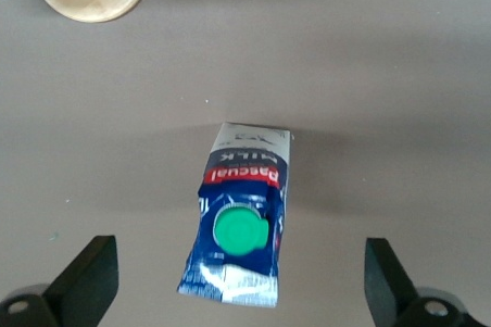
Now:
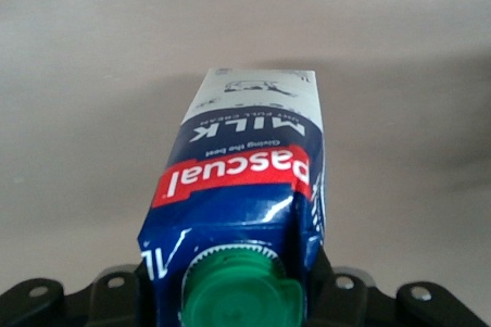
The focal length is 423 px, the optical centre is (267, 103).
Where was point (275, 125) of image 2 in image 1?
moved
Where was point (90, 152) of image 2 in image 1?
[358, 123]
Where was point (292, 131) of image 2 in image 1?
moved
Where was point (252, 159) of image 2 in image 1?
moved
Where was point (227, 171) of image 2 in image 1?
moved
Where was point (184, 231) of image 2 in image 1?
moved
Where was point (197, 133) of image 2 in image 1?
moved
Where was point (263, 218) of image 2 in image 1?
moved
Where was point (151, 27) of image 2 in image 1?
[436, 29]
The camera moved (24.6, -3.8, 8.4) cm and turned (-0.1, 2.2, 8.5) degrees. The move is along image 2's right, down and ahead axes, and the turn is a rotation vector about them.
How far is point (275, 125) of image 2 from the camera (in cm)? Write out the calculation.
Match in image 1: it moved, so can't triangulate
Depth by eye ≈ 17.8 cm
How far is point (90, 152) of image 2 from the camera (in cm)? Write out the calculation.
Match in image 1: (358, 123)
Lens distortion: small
Without the rotation = (358, 123) rotated by (0.1, -2.2, -8.5) degrees = (343, 110)
Disparity in x = 343 - 90 = 253 px
Pixels from centre = 343 - 267 = 76 px
Depth = (focal length * move right - pixels from centre * move ahead) / disparity = (423 * 24.6 - 76 * 8.4) / 253 = (10405.8 - 638.4) / 253 = 9767.4 / 253 = 38.6 cm
